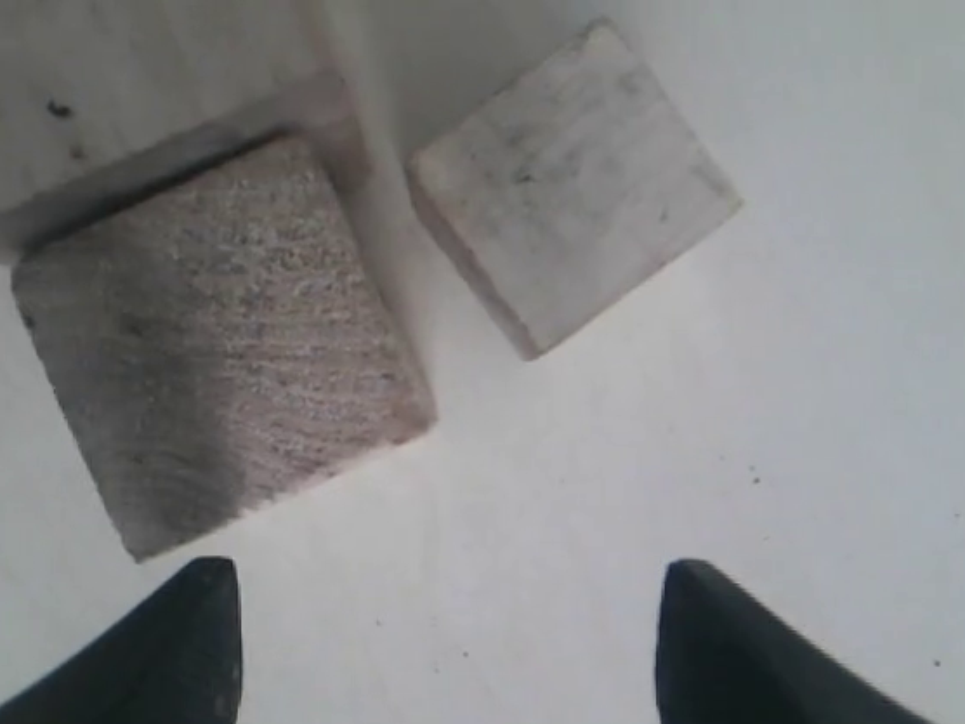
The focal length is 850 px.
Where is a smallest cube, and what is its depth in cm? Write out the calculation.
Pixel: (571, 183)
Edges: (498, 93), (638, 284)
Size in the image = √((638 − 498)² + (284 − 93)²) = 237 px
Real size ≈ 3.5 cm
Depth = focal length × real size / size in the image = 850 × 3.5 / 237 = 12.6 cm
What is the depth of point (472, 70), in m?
0.170
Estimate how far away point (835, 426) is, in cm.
16.9
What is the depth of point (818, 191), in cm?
16.9
